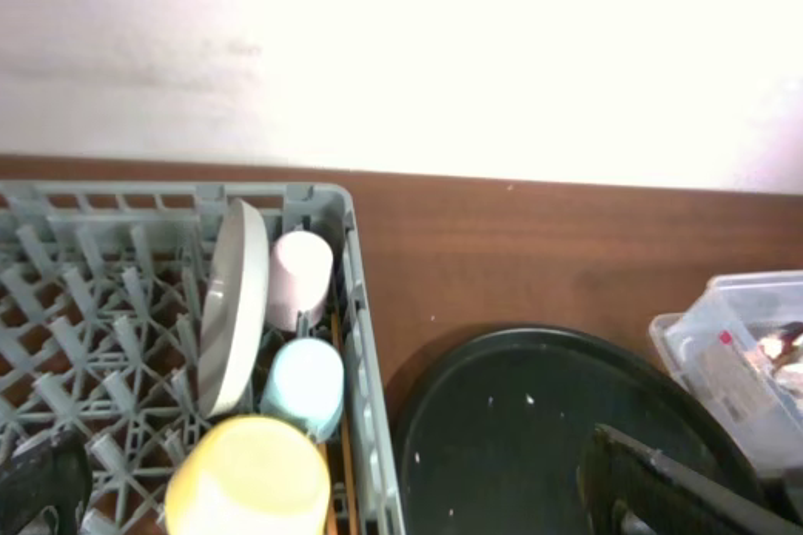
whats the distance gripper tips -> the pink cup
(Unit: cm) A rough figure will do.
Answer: ~38 cm.
